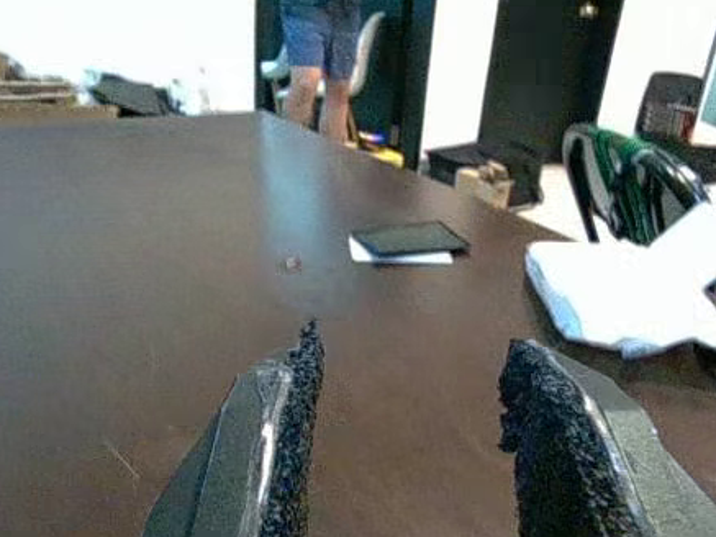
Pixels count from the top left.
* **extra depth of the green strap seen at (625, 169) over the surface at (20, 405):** 516 millimetres.
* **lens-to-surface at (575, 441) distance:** 84 millimetres.
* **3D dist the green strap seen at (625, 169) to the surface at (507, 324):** 493 millimetres.
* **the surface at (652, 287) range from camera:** 422 millimetres.
